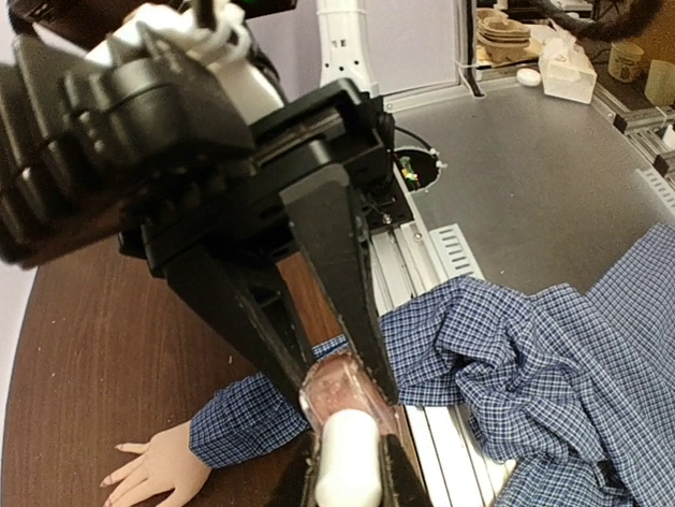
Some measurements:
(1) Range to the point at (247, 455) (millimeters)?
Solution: 315 millimeters
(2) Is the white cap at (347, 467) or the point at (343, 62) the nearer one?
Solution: The white cap at (347, 467)
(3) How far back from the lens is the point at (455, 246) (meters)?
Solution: 0.426 meters
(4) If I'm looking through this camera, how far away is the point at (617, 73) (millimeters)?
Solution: 1760 millimeters
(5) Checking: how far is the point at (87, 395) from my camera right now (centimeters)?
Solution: 41.9 centimeters
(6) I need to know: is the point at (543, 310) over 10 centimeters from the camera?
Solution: Yes
